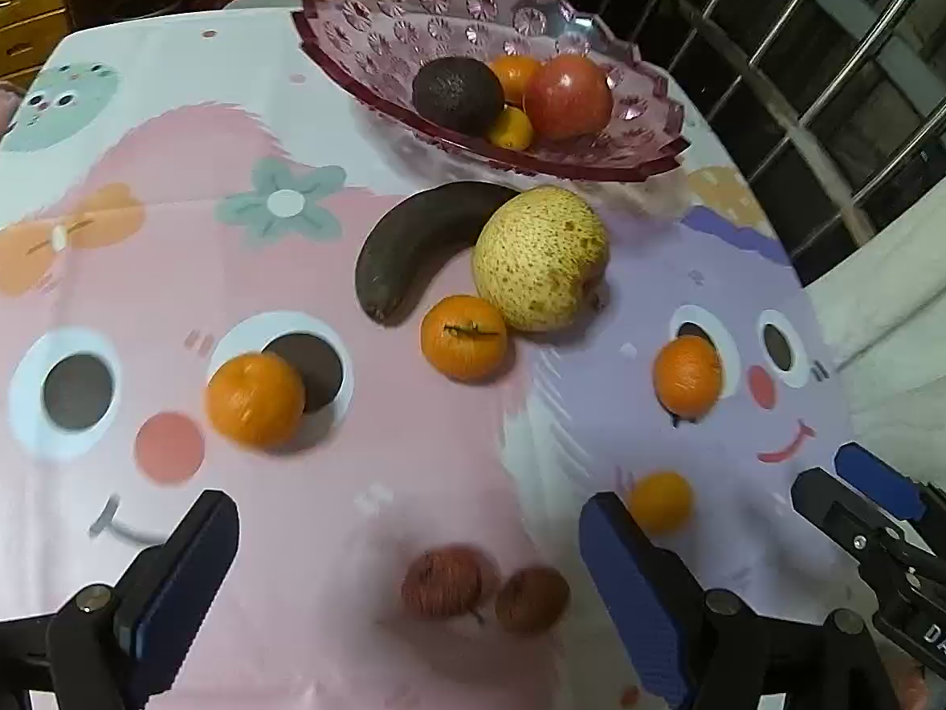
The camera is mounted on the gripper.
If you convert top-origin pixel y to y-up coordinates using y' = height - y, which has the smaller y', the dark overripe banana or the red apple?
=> the dark overripe banana
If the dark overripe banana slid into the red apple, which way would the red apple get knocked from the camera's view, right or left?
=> right
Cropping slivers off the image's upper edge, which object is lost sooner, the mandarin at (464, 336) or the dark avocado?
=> the dark avocado
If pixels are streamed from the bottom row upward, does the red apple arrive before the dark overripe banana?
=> no
